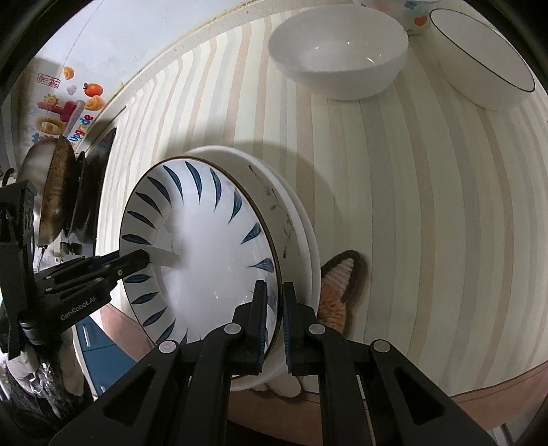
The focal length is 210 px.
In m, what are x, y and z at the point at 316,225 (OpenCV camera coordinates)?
(0.032, -0.006, 0.155)

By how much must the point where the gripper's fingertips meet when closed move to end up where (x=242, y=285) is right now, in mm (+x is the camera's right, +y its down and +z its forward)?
(-24, 1, 21)

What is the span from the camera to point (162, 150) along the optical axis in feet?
0.810

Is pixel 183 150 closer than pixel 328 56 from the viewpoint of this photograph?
No

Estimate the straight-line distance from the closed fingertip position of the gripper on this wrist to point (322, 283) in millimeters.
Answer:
39

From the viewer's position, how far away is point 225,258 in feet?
0.515

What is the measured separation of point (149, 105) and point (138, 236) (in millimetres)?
287

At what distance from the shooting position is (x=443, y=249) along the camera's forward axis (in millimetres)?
114

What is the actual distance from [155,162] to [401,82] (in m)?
0.308

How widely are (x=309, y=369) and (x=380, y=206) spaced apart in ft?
0.383

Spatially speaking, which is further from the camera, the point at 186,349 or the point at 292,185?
the point at 292,185

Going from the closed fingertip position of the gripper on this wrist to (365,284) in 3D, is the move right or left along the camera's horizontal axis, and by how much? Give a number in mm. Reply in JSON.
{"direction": "right", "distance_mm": 64}

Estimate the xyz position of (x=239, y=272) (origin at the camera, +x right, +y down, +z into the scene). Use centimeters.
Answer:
(-2.5, 2.8, 15.1)

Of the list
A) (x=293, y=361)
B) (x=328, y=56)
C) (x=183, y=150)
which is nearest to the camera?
(x=293, y=361)

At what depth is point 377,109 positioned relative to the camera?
0.137m

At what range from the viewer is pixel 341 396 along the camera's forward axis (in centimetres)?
4.4

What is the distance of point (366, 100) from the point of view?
0.141 meters

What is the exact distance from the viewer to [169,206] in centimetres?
17.3

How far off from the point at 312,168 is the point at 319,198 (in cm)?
2.5

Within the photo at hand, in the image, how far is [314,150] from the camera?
0.159 meters

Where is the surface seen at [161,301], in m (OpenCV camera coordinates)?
(-0.111, 0.067, 0.182)

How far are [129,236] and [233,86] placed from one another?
0.200 metres

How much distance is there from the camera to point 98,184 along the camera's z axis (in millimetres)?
357

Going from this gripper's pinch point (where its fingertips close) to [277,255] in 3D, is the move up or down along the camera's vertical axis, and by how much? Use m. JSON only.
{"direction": "up", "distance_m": 0.025}

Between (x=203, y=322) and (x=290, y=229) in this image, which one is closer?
(x=290, y=229)

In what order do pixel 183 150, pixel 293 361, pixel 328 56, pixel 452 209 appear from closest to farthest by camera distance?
pixel 293 361 → pixel 452 209 → pixel 328 56 → pixel 183 150

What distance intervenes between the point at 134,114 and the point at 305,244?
44.7 cm
